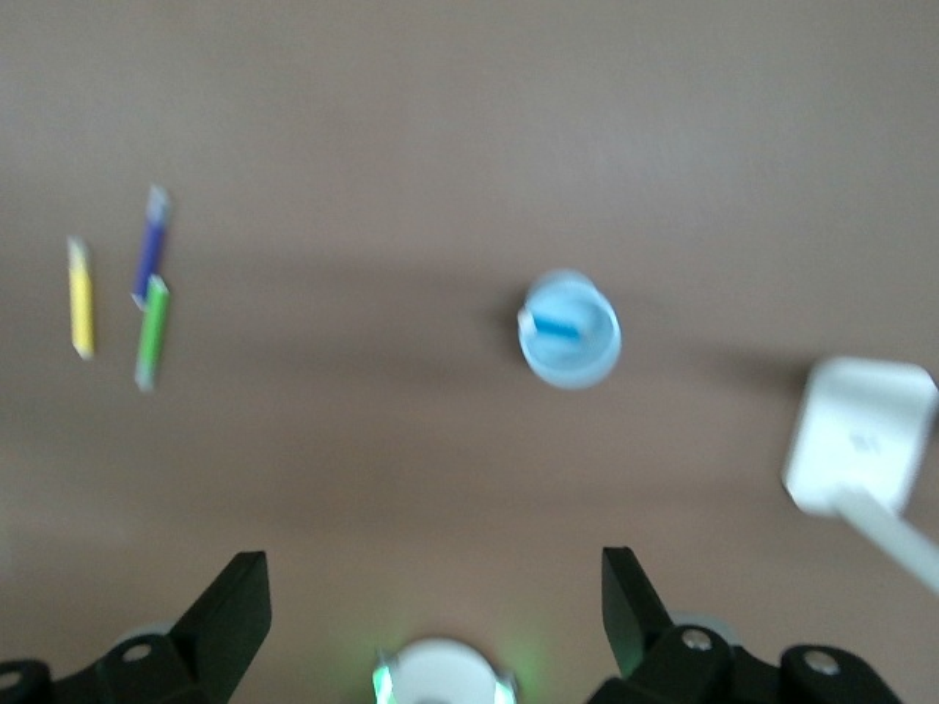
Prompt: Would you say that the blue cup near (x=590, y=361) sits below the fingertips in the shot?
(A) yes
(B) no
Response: B

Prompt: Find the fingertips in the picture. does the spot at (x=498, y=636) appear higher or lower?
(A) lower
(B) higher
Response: A

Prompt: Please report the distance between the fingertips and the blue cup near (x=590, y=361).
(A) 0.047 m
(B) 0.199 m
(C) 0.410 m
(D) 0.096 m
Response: C

